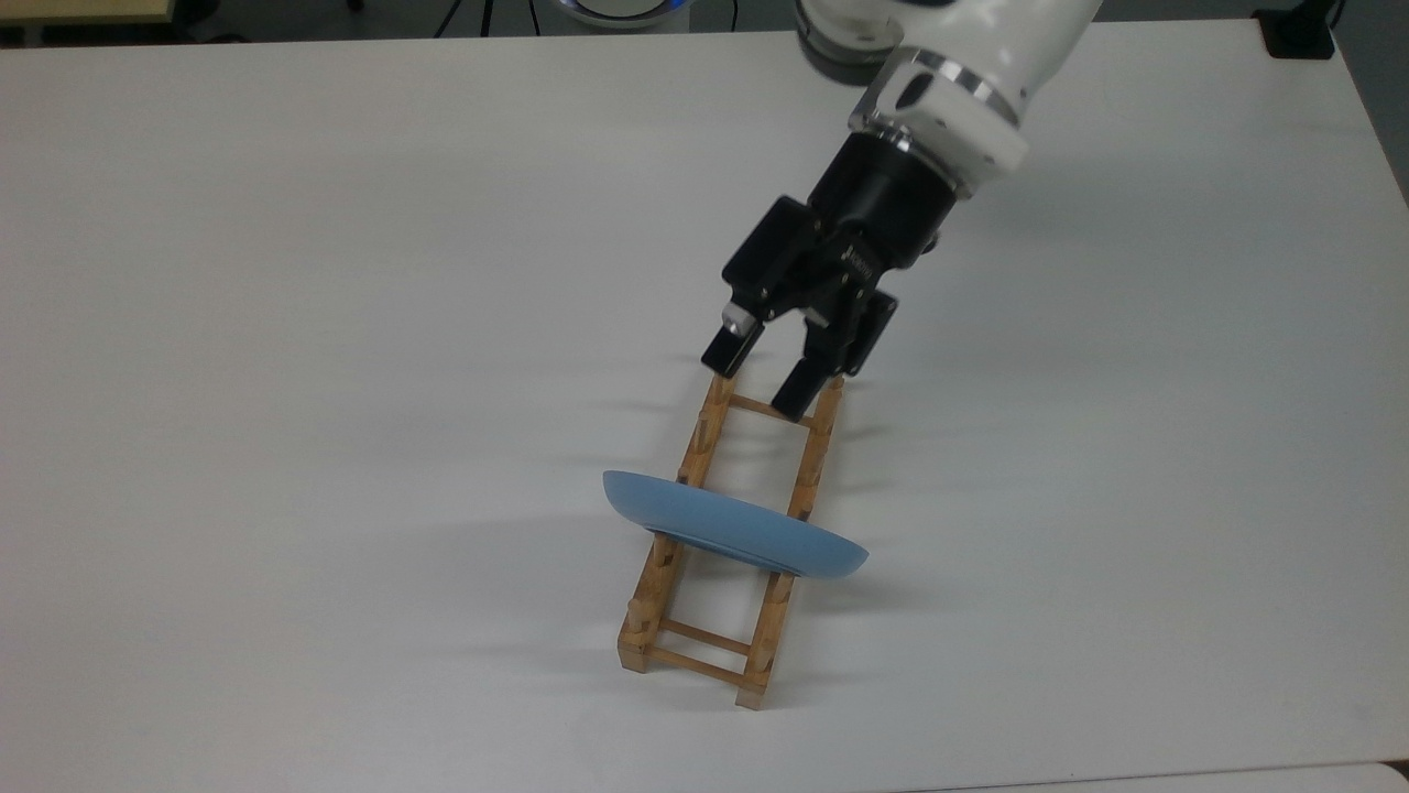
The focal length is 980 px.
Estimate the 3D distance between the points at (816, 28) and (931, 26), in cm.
10.6
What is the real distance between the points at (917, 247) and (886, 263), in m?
0.028
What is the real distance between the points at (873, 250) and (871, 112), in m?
0.078
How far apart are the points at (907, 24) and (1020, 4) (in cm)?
6.3
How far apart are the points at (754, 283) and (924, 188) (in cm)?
11.7
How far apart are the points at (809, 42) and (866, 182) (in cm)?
17.2
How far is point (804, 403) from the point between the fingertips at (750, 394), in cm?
4.7
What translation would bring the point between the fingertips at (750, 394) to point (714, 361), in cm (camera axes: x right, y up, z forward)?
-2.2, 1.8, -4.1
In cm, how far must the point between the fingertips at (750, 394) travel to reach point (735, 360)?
5.1
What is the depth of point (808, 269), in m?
0.556
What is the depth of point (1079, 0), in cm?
55.2
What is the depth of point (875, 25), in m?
0.596
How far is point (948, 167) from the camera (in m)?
0.564
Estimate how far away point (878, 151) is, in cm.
55.3
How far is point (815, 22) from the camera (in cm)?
63.2
